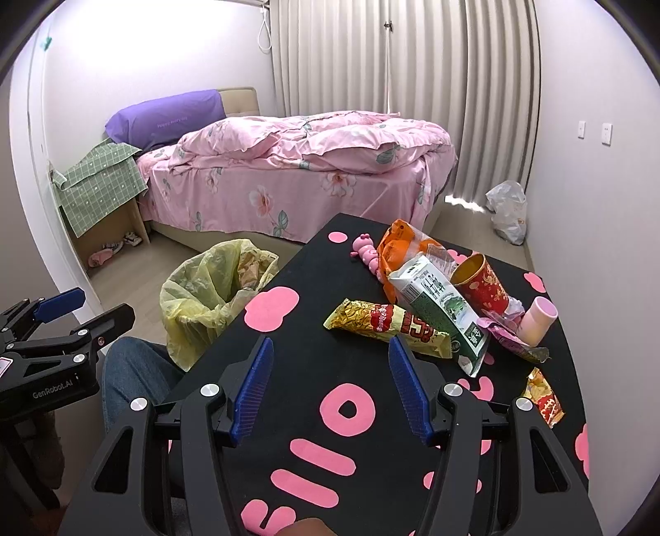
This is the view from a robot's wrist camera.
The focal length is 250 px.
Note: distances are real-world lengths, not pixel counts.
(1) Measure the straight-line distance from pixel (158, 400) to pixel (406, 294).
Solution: Best guess: 0.391 m.
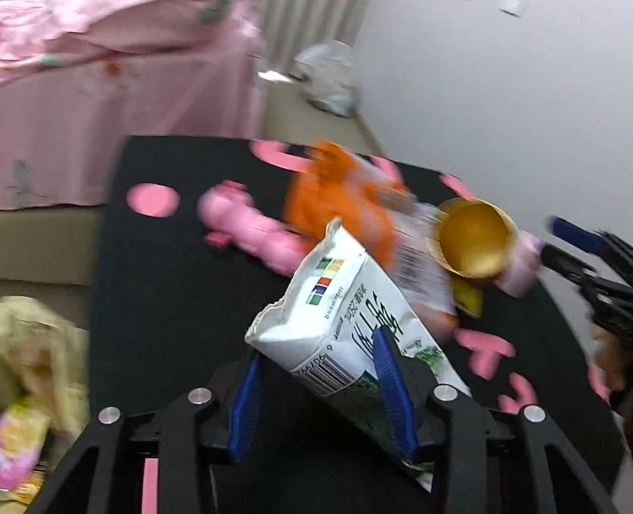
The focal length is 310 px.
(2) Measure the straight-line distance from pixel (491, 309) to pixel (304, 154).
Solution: Best guess: 0.283 m.
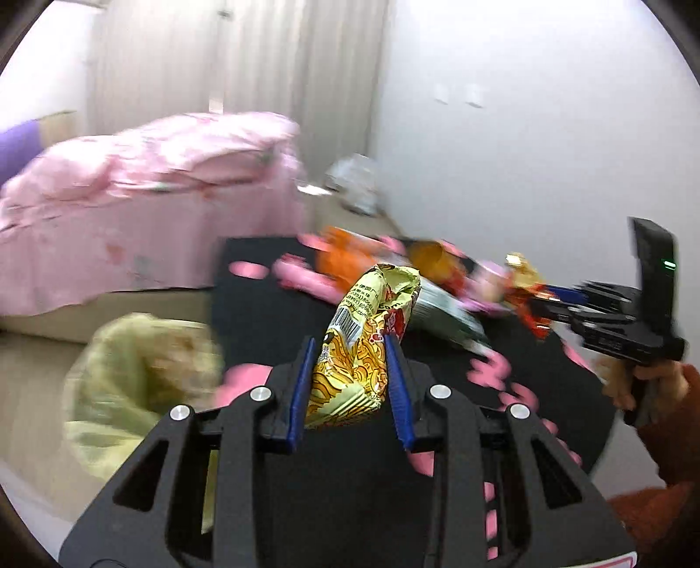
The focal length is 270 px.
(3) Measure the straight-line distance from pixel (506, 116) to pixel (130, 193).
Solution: Best guess: 1.170 m.
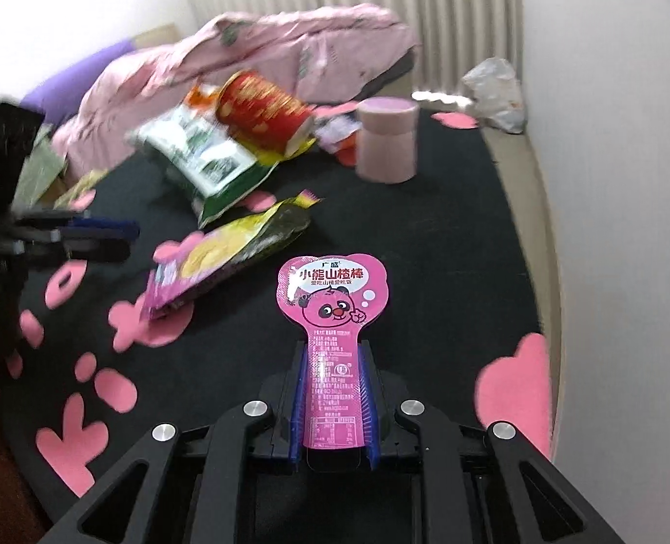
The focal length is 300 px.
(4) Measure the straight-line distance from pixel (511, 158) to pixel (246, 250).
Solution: Best guess: 1.421 m.
